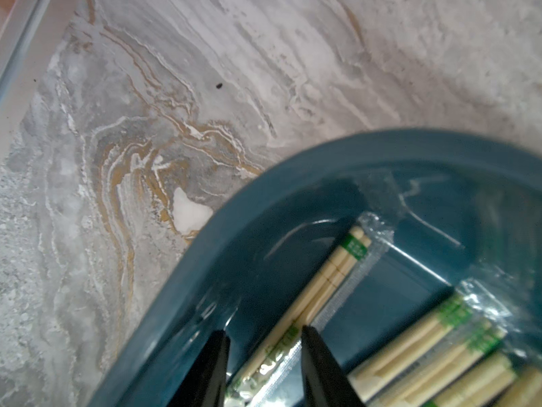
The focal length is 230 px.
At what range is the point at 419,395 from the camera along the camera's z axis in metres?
0.094

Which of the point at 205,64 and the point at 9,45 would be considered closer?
the point at 205,64

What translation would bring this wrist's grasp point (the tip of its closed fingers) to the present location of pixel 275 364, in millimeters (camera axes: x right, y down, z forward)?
(5, 13, 4)

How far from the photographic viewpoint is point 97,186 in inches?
4.33

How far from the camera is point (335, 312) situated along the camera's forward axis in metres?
0.100

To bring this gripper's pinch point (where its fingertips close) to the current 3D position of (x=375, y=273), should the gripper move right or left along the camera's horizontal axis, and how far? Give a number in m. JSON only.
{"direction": "right", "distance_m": 0.048}

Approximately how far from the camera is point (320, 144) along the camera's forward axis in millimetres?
104

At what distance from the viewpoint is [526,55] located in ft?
0.331

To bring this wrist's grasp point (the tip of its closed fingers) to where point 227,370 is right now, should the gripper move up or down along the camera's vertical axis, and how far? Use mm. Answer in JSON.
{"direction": "down", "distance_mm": 19}

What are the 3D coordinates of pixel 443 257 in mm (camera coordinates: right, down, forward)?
(73, 22, 99)

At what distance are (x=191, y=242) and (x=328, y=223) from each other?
64 millimetres

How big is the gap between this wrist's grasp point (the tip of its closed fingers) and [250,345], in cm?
1.3

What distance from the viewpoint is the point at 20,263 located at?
112 millimetres

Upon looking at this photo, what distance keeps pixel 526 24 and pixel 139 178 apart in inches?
7.14

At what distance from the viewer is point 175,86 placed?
4.27 inches

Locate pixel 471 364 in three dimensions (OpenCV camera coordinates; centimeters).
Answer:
(8.1, 6.1, 9.4)

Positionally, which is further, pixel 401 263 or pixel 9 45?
pixel 9 45

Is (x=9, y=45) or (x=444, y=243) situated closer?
(x=444, y=243)

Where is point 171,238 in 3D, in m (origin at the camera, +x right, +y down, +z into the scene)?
(-0.048, 0.016, 0.107)

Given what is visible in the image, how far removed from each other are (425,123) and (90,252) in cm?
16.6

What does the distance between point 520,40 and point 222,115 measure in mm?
131

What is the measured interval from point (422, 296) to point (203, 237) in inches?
3.93

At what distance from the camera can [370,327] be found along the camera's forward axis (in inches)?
3.91

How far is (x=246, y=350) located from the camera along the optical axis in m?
0.103
